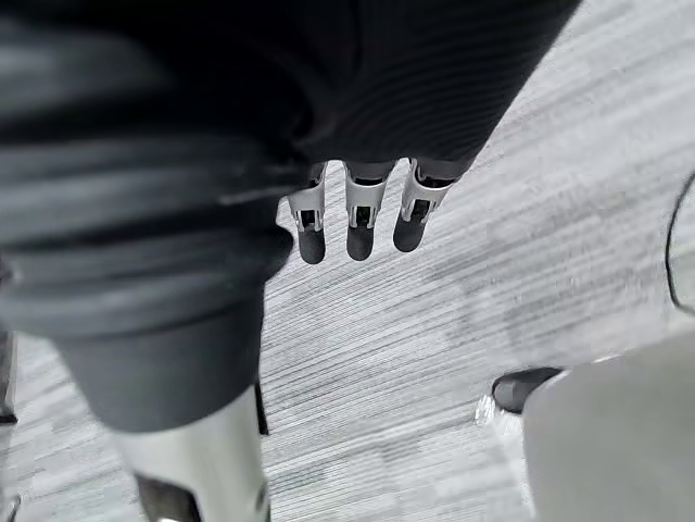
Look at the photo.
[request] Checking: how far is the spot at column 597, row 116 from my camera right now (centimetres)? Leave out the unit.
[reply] 52
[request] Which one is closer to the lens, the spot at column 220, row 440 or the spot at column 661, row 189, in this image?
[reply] spot at column 220, row 440
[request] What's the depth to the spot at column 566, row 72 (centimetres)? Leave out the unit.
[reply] 54
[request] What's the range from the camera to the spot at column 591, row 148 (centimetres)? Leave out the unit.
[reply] 51
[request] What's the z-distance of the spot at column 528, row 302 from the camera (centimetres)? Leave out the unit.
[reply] 52
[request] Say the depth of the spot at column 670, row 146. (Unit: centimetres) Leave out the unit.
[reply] 48
